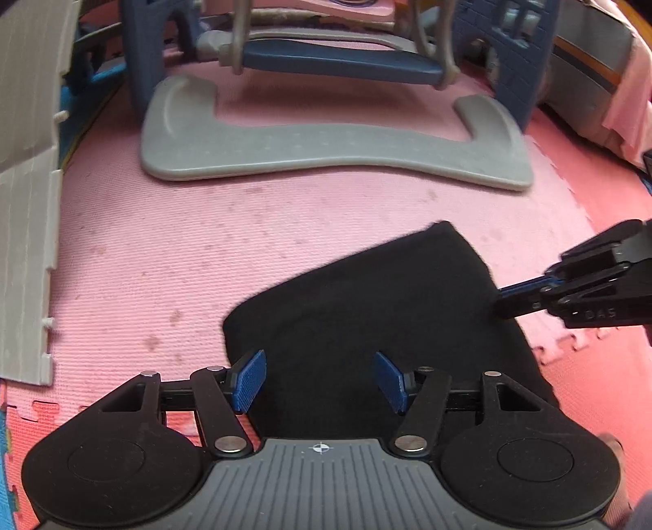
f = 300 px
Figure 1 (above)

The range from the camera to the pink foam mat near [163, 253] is 0.274 m.
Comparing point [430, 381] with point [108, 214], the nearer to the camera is point [430, 381].
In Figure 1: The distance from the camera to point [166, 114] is 0.332 m.
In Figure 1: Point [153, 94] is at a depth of 0.334 m.
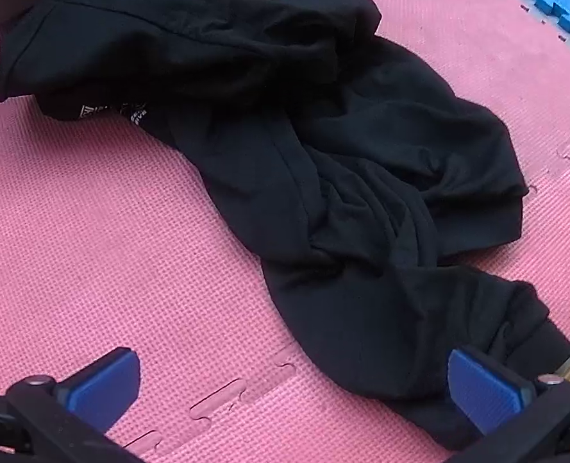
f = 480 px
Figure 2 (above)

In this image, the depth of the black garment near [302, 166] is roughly 0.360 m.
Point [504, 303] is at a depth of 0.310 m.
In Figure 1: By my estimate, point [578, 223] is 0.396 m from the camera.
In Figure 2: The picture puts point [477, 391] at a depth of 0.104 m.
